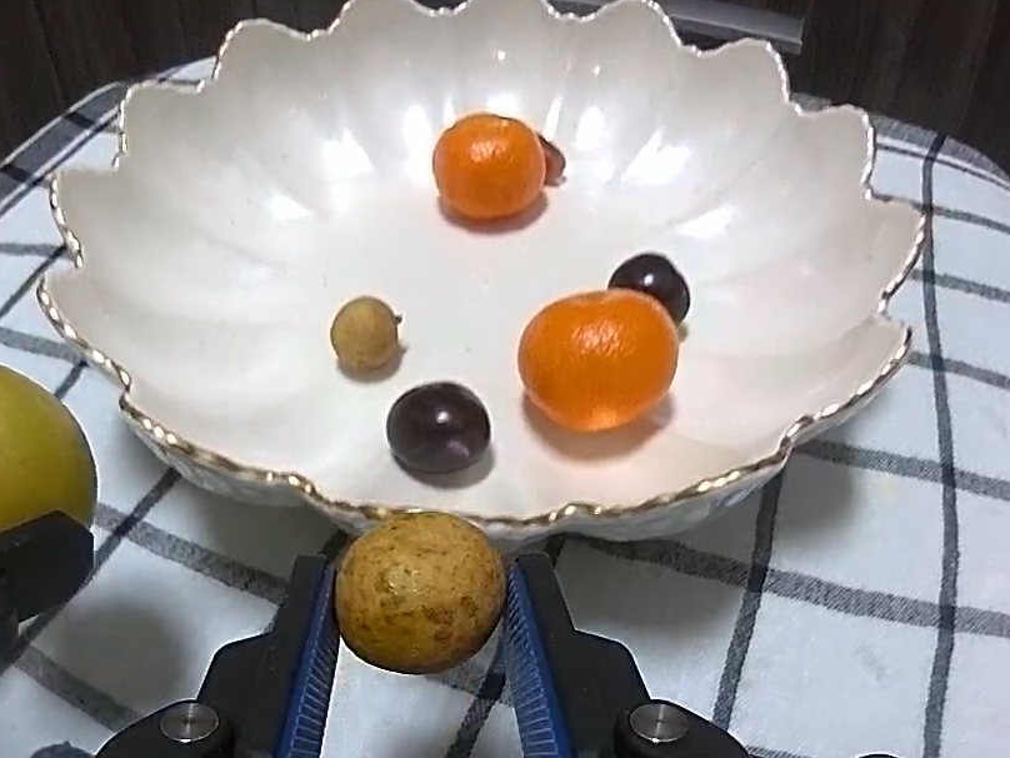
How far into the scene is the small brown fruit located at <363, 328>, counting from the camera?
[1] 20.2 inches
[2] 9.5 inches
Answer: 2
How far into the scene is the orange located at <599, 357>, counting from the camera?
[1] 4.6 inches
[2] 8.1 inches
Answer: 2
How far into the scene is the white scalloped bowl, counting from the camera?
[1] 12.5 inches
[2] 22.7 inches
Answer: 1
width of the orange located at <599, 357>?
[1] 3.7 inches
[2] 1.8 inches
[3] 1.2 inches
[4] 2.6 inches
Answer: 2
